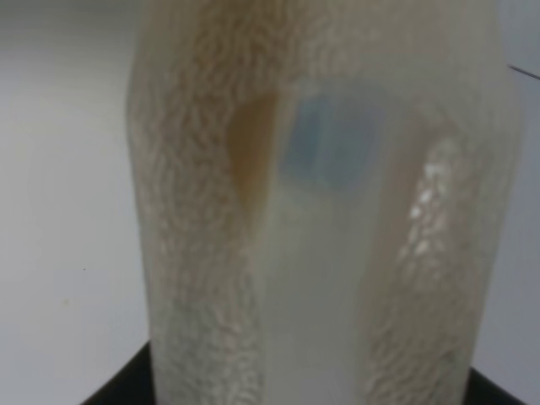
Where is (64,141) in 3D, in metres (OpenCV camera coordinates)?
(-0.090, -0.027, 0.225)

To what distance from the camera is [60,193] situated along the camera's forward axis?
9.31 inches

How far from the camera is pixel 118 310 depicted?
30.3 centimetres

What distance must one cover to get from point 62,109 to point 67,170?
29 millimetres

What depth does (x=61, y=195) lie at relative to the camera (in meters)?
0.237

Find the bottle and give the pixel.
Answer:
[325, 202]

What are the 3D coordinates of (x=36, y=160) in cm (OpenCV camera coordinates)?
(-10.0, -1.8, 22.1)

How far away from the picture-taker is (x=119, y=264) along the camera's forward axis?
284 millimetres

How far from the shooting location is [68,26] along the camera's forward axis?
0.203m

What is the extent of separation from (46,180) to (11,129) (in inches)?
1.14

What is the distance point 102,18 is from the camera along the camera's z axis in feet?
0.685

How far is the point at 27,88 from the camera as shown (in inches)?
8.04

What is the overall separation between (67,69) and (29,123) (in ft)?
0.089

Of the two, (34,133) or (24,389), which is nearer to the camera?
(34,133)

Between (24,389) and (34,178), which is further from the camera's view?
(24,389)

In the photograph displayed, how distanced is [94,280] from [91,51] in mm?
124

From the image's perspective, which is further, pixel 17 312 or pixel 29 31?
pixel 17 312

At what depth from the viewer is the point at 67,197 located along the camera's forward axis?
24.1cm
